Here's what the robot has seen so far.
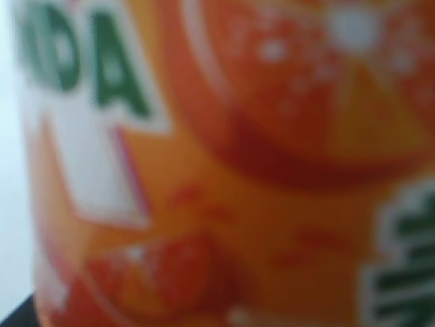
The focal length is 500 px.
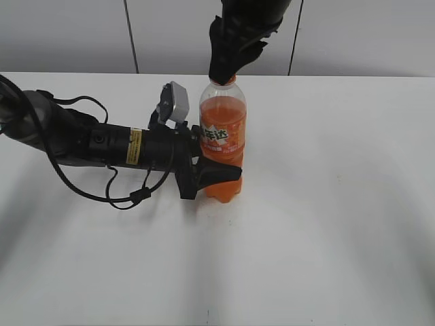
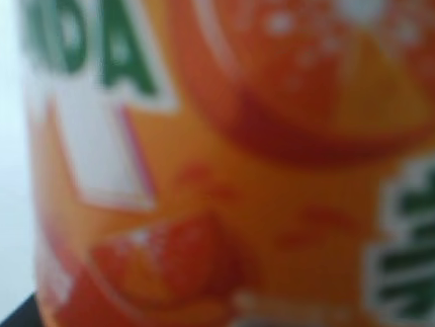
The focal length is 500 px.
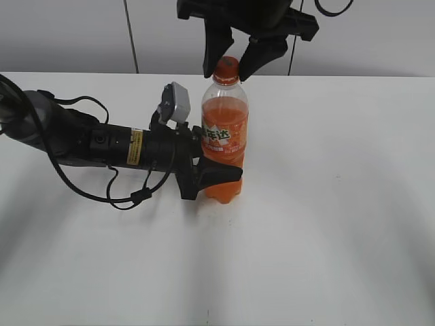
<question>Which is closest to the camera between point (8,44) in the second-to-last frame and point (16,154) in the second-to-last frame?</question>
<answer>point (16,154) in the second-to-last frame</answer>
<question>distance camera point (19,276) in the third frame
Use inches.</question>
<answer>7.7</answer>
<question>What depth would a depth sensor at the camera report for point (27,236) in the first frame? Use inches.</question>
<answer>8.4</answer>
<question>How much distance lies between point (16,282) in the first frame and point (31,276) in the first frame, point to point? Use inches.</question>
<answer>0.2</answer>
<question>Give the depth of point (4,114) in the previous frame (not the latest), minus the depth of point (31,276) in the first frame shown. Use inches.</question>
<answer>3.2</answer>
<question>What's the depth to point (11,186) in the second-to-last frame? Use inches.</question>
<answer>9.2</answer>
